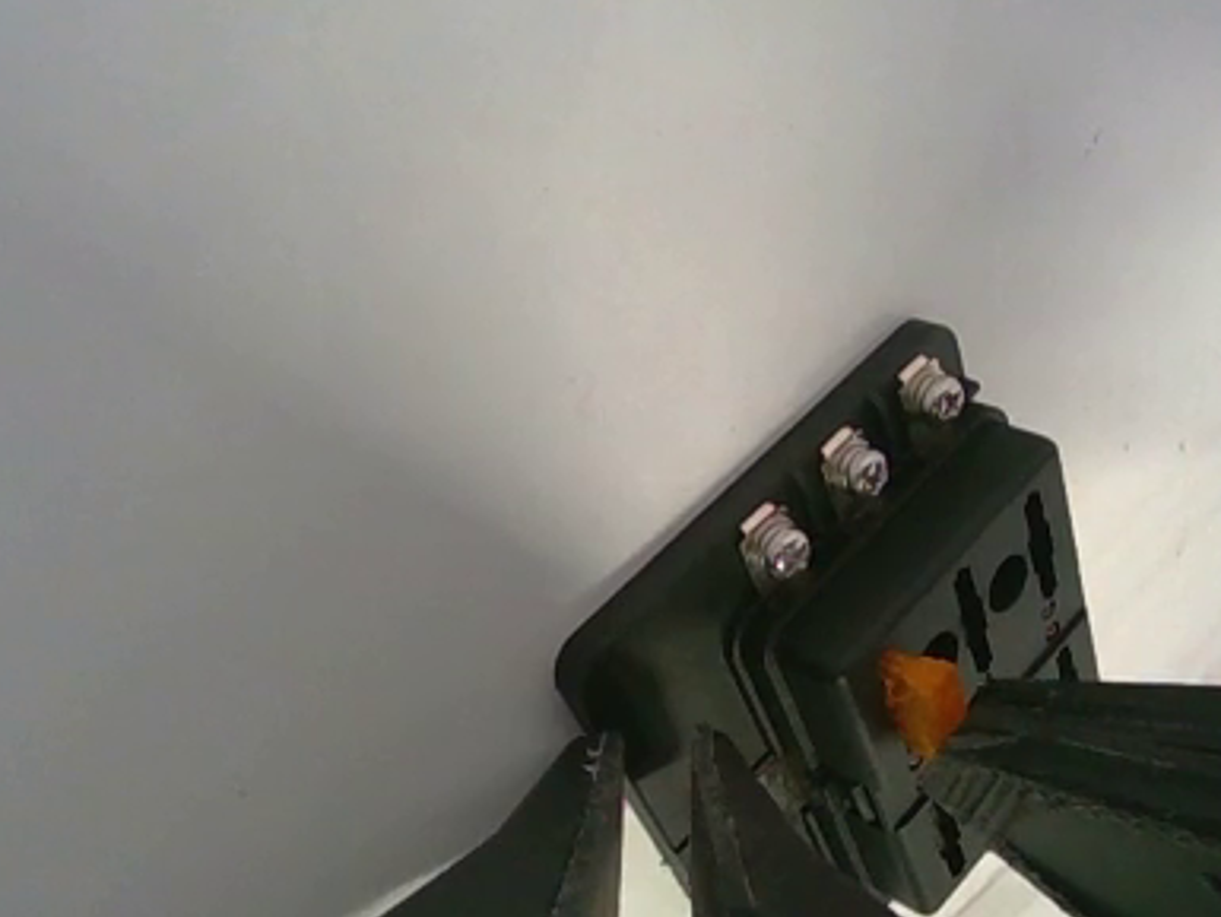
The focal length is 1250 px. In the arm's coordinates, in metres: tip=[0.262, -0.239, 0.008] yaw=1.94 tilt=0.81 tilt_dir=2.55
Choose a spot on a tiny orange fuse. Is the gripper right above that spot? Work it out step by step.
Tiny orange fuse: at (924, 686)
Going straight down, the gripper lands at: (567, 725)
Offset right in the picture ≈ 0.032 m
Offset up in the picture ≈ 0.006 m
Picture right, in the arm's axes = (cos(yaw), sin(yaw)) = (cos(1.94), sin(1.94)) = (-0.361, 0.933)
Picture up, in the arm's axes = (-sin(yaw), cos(yaw)) = (-0.933, -0.361)
Move = offset right × picture right + offset up × picture up = 0.032 × (-0.361, 0.933) + 0.006 × (-0.933, -0.361) = (-0.017, 0.028) m
New position = tip + move = (0.262, -0.239) + (-0.017, 0.028) = (0.245, -0.211) m
Distance to move = √((-0.017)² + 0.028²) = 0.033 m
Lined up (within 0.02 m)? 0.033 ≥ 0.02, so no
